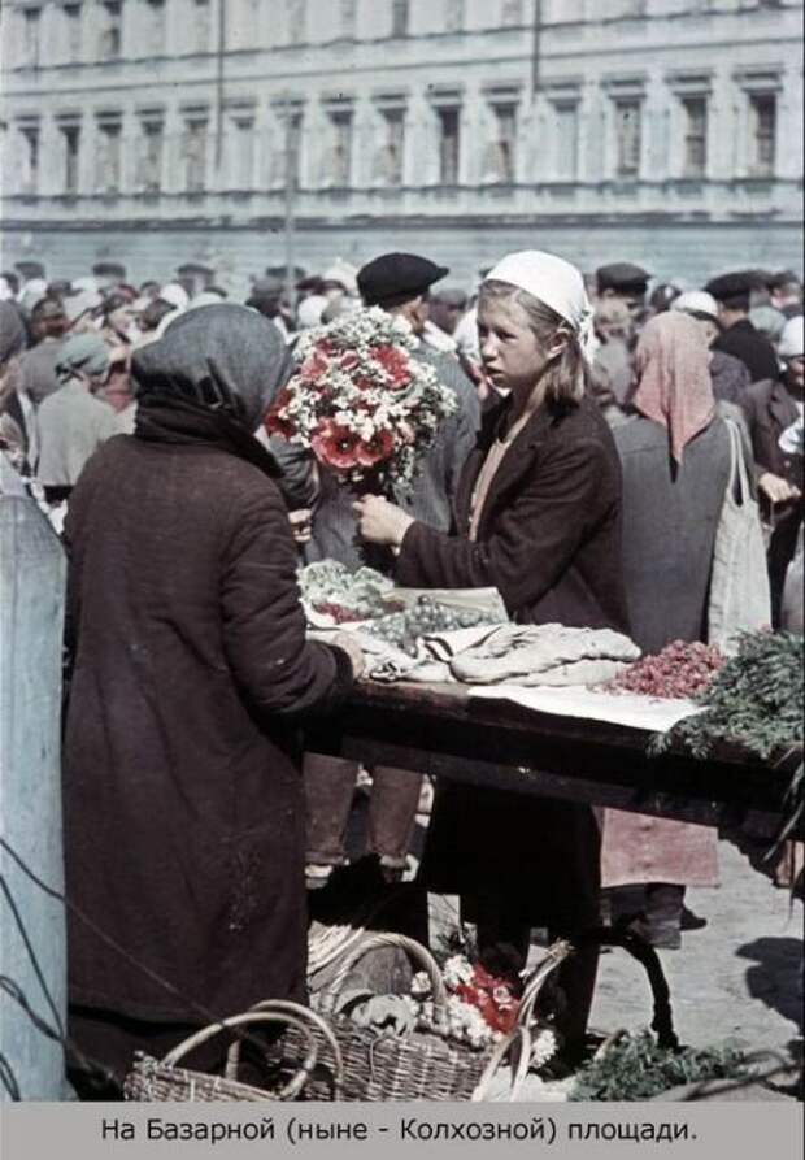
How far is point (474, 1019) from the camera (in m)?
5.105
